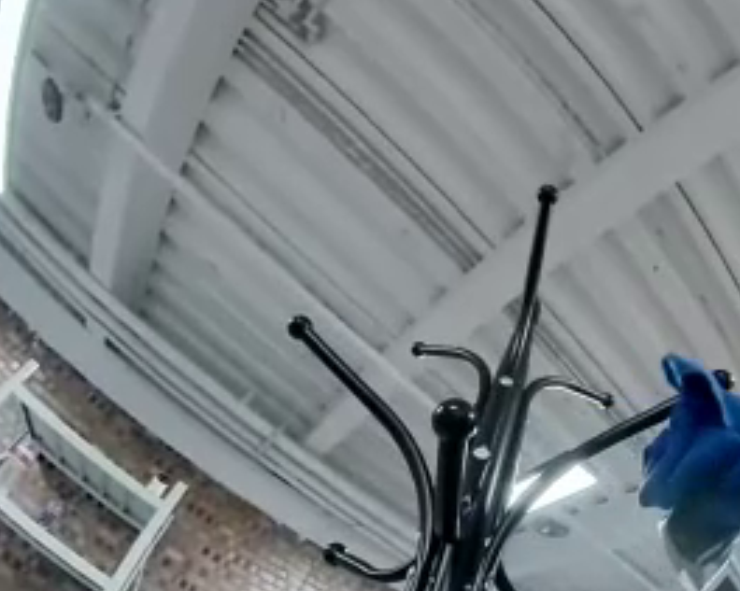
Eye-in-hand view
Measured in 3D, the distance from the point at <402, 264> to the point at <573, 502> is 190.8 centimeters.
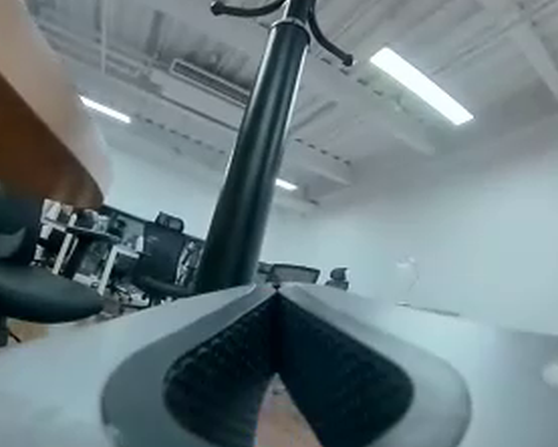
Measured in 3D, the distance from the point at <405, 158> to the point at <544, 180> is 191.3 centimeters.
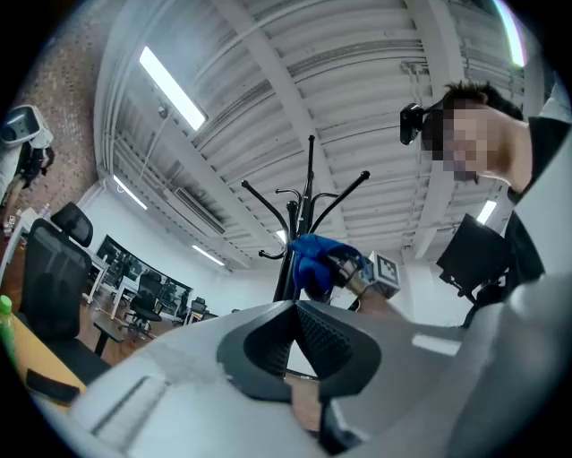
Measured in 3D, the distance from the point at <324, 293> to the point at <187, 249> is 532.6 centimeters.
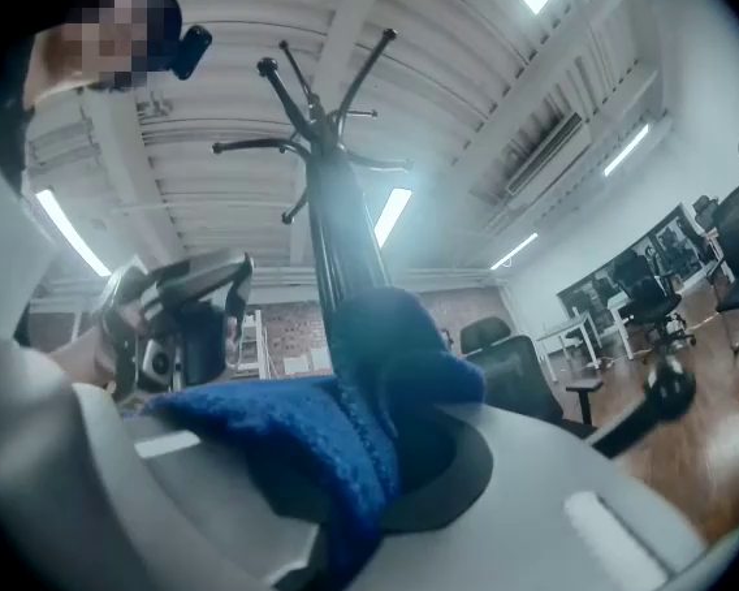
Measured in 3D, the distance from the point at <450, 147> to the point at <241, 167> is 219.8 centimeters.
